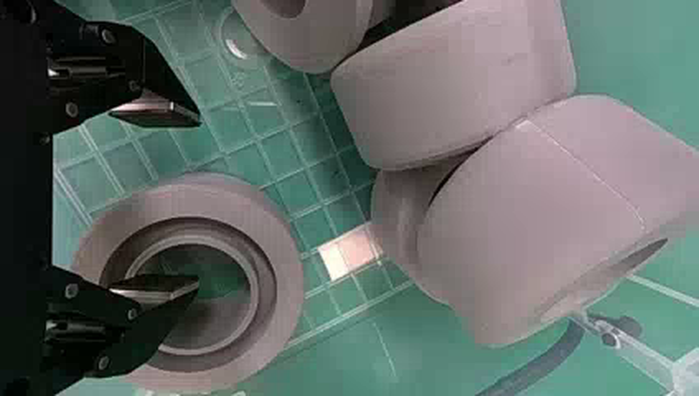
how much farther is pixel (320, 322) compared to pixel (449, 223) 0.109 m
Depth estimate for pixel (121, 185), please. 0.189 m
Depth-wise, which is further back, pixel (198, 348) or pixel (470, 238)? Pixel (198, 348)
Taking depth into account, what's the distance between pixel (449, 223) and pixel (121, 185)? 0.171 m
Which is farther from the spot the photo was taken from, pixel (228, 48) or pixel (94, 271)? Pixel (228, 48)
How far is it from pixel (94, 271) over to pixel (228, 48)? 0.127 m
